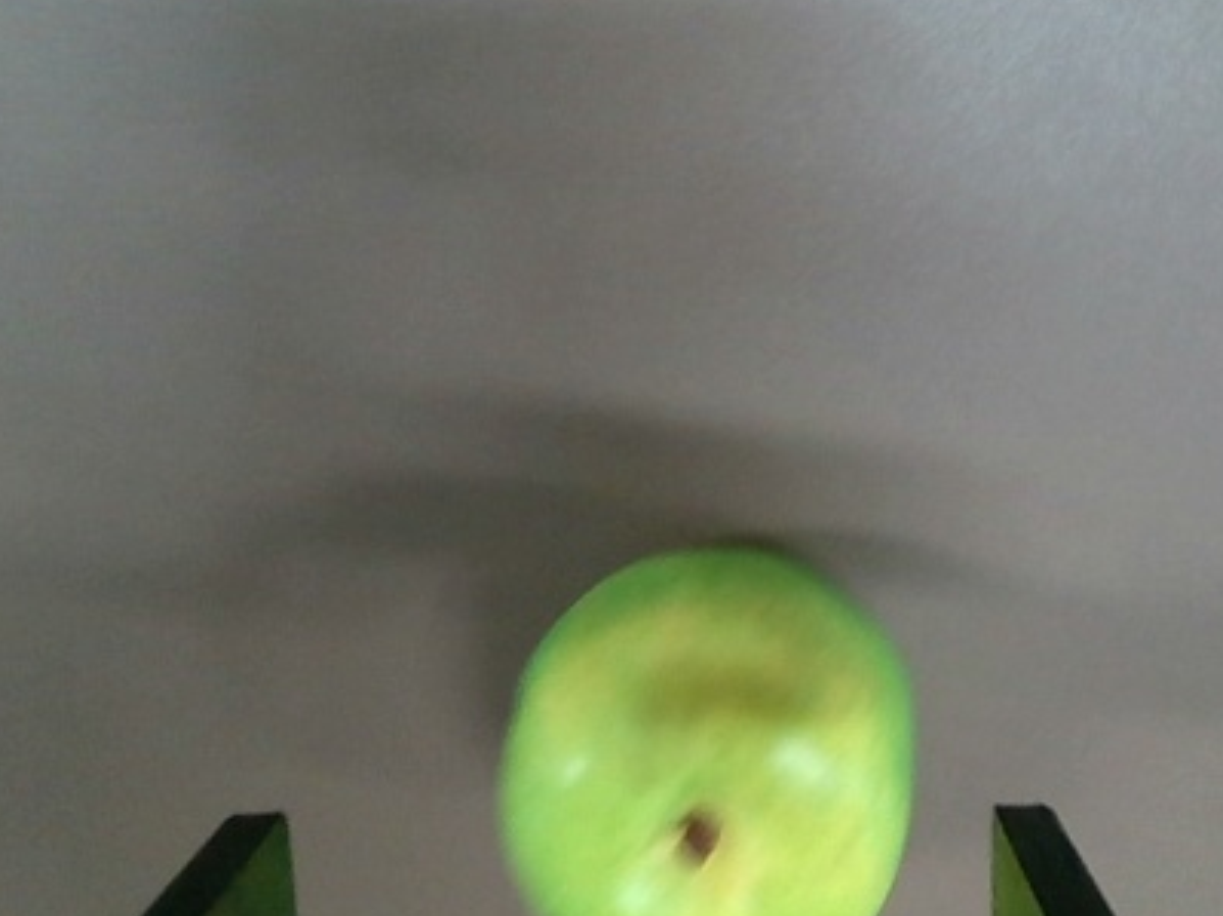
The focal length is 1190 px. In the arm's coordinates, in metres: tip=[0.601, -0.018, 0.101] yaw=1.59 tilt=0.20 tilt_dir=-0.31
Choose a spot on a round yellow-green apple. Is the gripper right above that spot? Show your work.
Round yellow-green apple: at (709, 773)
Going straight down, the gripper lands at: (675, 658)
Gap right in the image: about 0.007 m
Gap up in the image: about -0.017 m
Image right, in the arm's axes = (cos(yaw), sin(yaw)) = (cos(1.59), sin(1.59)) = (-0.019, 1.000)
Image up, in the arm's axes = (-sin(yaw), cos(yaw)) = (-1.000, -0.019)
Move = gap right * image right + gap up * image up = 0.007 * (-0.019, 1.000) + (-0.017) * (-1.000, -0.019) = (0.017, 0.007) m
Target = tip + move = (0.601, -0.018) + (0.017, 0.007) = (0.618, -0.011) m
Distance to move = sqrt(0.017^2 + 0.007^2) = 0.018 m
Lined up (within 0.02 m)? 0.018 < 0.02, so yes
